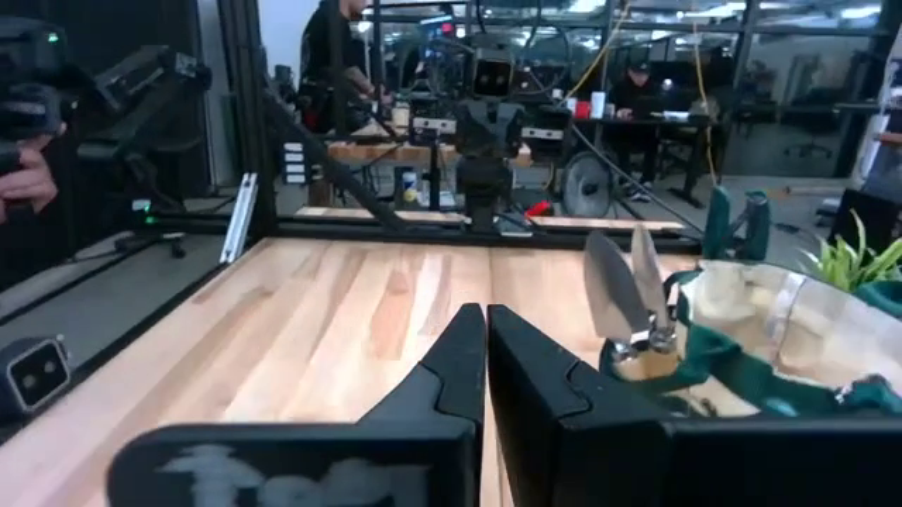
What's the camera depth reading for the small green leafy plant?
31.7 centimeters.
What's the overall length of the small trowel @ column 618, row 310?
close to 8.0 centimeters
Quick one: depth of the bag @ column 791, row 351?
About 31.0 centimeters from the camera.
